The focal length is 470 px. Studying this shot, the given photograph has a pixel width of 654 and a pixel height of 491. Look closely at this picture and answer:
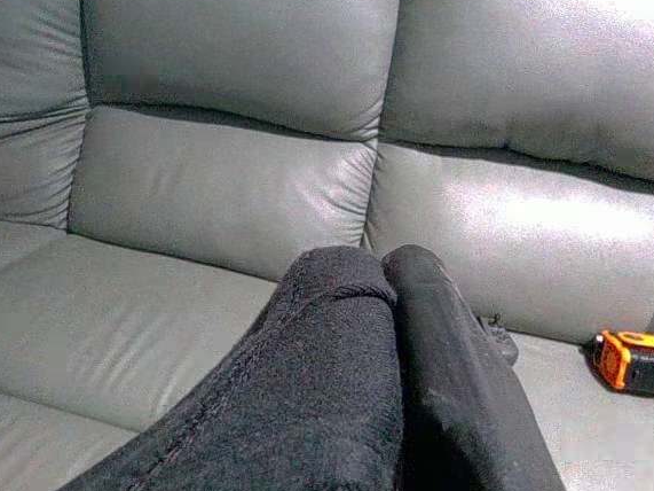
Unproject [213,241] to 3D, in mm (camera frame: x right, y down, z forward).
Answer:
(-180, -6, 744)

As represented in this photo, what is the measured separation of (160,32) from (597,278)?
75.6cm

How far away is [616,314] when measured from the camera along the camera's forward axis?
2.151ft

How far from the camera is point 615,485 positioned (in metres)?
0.495

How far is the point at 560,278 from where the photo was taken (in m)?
0.661

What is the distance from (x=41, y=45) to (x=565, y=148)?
85.6 cm

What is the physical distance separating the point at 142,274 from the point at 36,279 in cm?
14.9

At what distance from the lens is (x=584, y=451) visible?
1.723ft

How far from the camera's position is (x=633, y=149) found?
0.651m

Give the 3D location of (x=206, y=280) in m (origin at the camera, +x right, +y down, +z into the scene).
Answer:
(-0.186, 0.054, 0.726)

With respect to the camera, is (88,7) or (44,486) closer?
(44,486)

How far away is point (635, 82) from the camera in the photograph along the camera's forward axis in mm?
608

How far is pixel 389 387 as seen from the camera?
61mm

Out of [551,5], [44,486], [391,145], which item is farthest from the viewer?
[391,145]

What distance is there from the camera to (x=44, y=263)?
0.734 metres

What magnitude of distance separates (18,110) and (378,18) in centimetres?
62.6

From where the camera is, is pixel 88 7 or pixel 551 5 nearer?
pixel 551 5

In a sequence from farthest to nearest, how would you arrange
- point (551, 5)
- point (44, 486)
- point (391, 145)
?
point (391, 145), point (551, 5), point (44, 486)

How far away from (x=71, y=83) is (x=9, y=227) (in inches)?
10.65

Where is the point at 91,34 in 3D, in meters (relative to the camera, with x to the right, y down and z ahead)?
(-0.394, -0.351, 0.774)

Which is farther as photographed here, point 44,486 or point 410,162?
point 410,162

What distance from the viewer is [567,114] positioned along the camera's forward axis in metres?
0.643

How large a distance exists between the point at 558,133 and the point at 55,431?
74.0 centimetres
